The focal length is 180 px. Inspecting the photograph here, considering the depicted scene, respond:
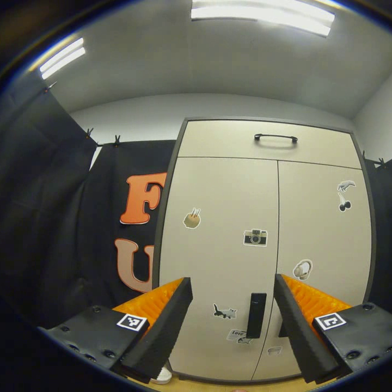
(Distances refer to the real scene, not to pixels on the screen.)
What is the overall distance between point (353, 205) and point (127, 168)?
1102mm

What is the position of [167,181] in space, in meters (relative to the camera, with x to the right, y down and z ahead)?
(-0.073, -0.043, 0.436)

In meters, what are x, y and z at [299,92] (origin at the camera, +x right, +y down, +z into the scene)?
(1.132, -1.417, 1.435)

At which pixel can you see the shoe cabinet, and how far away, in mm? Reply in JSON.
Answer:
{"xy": [265, 245], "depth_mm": 324}

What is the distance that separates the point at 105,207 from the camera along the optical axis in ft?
3.057

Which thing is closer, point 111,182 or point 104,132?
point 111,182

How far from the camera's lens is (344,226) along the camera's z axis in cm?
27.4

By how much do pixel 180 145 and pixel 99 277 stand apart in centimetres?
90.1

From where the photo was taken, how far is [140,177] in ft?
3.191

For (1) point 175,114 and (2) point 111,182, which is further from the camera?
(1) point 175,114

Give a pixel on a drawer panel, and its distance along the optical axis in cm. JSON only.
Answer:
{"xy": [270, 142], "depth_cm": 41.4}

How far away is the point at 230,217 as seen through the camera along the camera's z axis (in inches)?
14.41

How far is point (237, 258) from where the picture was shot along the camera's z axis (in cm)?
33.0

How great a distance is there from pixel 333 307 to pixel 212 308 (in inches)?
12.62

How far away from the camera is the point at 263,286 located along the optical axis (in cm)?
29.3

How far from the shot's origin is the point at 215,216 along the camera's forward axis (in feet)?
1.232

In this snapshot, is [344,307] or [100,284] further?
[100,284]

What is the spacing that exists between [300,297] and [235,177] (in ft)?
1.115

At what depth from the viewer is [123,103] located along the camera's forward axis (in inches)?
76.41
